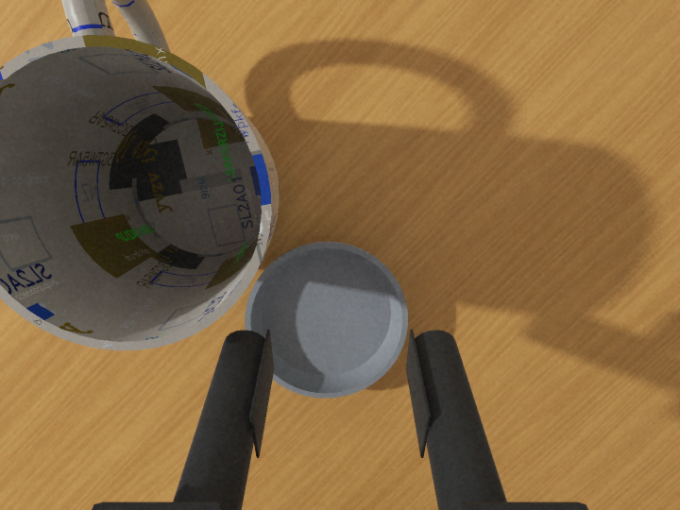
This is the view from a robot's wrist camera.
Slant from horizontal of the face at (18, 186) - 88°
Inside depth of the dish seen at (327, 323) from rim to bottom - 1.1 cm
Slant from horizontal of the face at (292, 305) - 0°
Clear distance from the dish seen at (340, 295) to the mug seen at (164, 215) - 0.9 cm
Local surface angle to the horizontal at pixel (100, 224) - 85°
